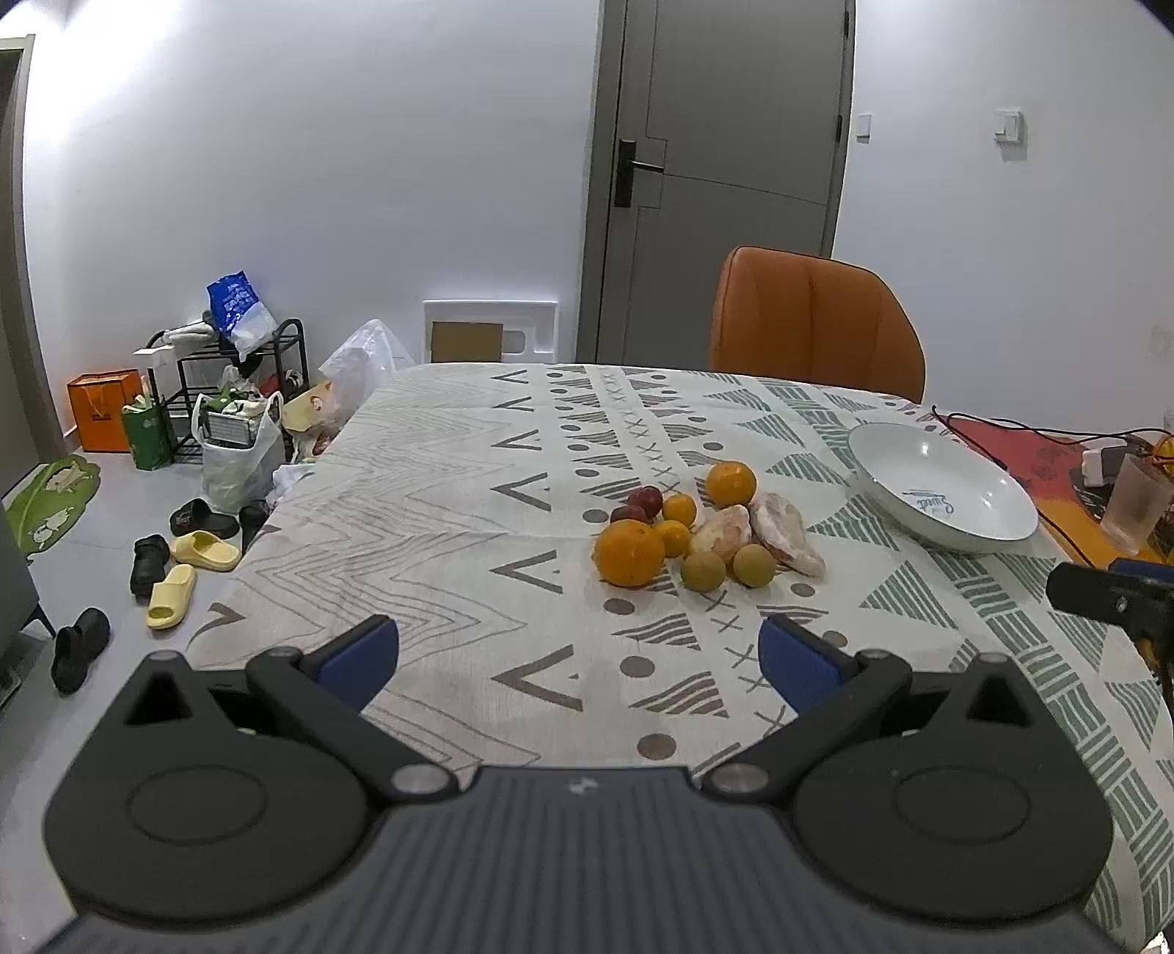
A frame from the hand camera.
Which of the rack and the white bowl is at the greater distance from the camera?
the rack
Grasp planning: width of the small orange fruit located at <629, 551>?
roughly 0.041 meters
